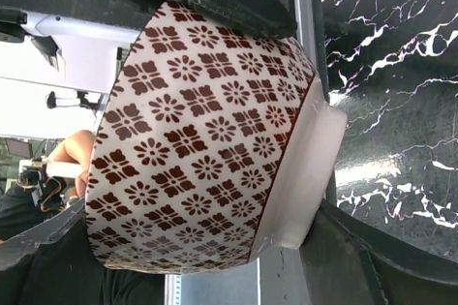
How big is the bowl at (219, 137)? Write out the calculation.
True size ≈ 7.6 cm
Edge pixels: (177, 272), (249, 37)
Size in pixels = sqrt((249 - 177)^2 + (272 - 37)^2) = 246 px
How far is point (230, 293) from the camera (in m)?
0.60
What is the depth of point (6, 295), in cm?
6.8
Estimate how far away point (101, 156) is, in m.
0.10
